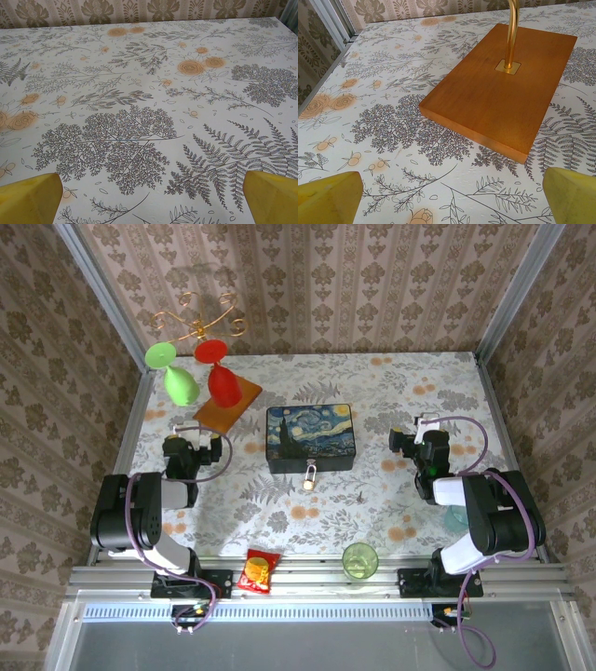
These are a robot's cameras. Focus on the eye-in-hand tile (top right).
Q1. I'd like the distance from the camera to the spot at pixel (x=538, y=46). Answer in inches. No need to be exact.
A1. 10 inches

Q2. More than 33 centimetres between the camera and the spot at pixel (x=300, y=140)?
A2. no

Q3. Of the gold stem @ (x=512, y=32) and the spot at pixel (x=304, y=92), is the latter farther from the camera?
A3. yes

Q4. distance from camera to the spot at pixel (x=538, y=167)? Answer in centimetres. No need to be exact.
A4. 16 centimetres

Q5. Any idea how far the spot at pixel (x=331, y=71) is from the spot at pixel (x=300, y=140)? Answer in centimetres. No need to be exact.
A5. 15 centimetres

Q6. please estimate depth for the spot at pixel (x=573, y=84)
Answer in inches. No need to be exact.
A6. 9 inches

